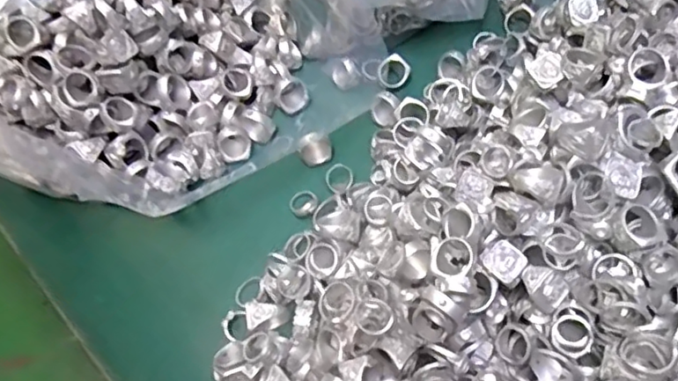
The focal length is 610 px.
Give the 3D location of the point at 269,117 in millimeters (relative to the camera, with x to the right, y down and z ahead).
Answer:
(-55, -59, 495)

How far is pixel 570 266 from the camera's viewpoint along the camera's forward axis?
0.330 m

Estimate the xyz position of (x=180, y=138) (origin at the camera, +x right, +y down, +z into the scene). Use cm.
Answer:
(-12.3, -4.0, 48.4)

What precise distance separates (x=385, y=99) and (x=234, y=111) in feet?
0.379

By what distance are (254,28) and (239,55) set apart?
0.040 meters

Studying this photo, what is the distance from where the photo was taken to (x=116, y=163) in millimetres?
453

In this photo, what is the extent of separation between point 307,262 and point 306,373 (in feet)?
0.237

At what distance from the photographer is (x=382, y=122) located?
1.544 feet

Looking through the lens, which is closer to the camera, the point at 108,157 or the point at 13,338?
the point at 108,157

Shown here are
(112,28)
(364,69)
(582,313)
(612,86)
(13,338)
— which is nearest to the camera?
(582,313)

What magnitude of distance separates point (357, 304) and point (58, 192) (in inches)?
9.98

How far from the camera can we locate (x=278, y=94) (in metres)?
0.487

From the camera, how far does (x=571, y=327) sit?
12.70 inches

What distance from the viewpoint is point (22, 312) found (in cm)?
124.7

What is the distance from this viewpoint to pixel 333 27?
1.660ft

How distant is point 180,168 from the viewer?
456 millimetres

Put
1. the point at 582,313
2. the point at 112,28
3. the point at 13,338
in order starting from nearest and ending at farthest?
the point at 582,313 < the point at 112,28 < the point at 13,338

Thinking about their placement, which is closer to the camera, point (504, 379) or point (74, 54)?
point (504, 379)

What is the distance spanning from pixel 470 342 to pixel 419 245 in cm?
6.2

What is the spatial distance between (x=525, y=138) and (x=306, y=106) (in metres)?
0.197

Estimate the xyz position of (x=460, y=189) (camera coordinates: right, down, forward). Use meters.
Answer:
(0.074, -0.001, 0.360)

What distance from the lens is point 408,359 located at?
0.339 meters

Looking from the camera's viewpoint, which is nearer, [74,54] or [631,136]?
[631,136]
